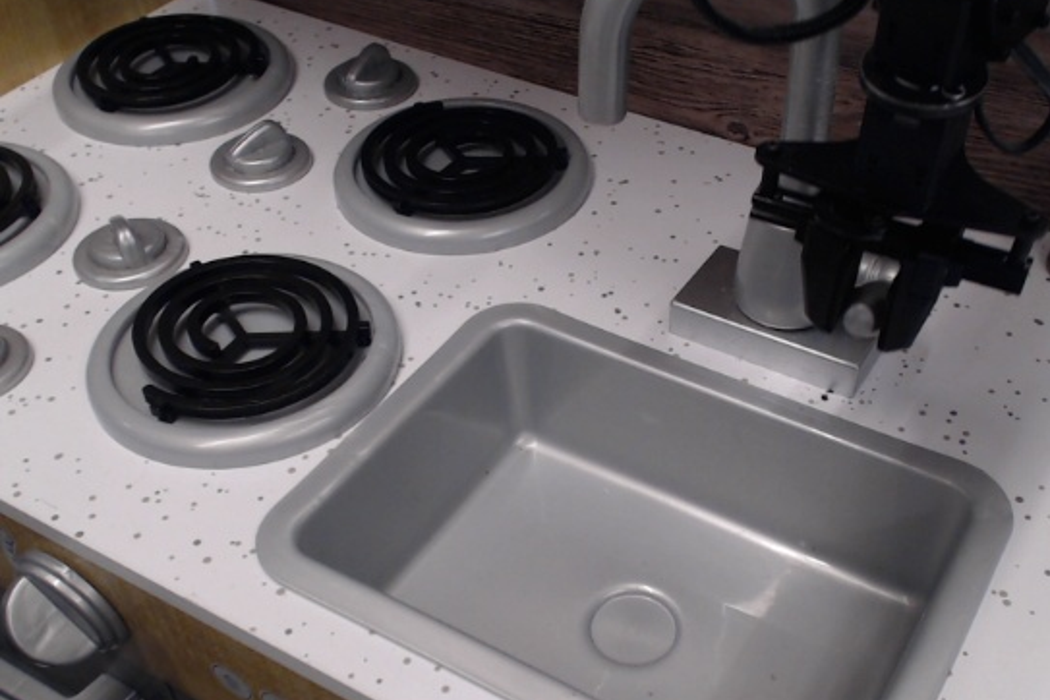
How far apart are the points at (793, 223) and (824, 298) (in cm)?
3.1
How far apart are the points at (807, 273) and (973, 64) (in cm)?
9.8
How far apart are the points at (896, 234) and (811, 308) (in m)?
0.045
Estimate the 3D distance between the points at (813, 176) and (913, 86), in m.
0.053
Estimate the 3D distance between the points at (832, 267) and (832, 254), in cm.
0.6
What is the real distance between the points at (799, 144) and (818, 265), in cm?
4.4
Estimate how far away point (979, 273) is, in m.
0.413
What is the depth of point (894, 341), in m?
0.441
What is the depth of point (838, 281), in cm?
43.7
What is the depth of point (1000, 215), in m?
0.398
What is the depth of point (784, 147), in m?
0.423
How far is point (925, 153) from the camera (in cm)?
38.3
